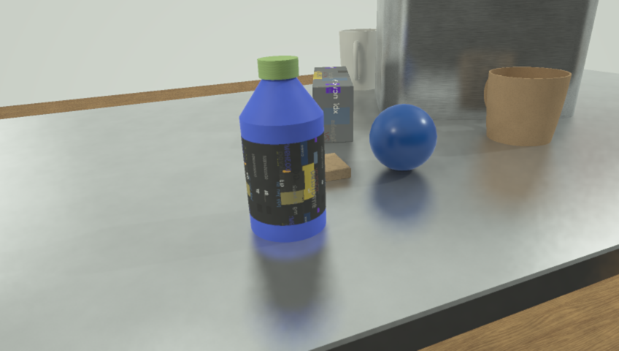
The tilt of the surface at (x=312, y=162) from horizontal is 90 deg.
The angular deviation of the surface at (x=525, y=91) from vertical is 3 deg.
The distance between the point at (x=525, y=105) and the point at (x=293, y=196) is 33.2 centimeters.
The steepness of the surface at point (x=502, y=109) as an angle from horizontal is 85 deg.
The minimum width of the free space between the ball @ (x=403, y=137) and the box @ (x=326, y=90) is 7.2 centimeters.
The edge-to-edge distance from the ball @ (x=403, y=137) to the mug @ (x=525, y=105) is 11.8 centimeters.
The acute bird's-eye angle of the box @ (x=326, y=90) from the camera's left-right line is 89 deg.
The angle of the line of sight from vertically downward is 67 deg.
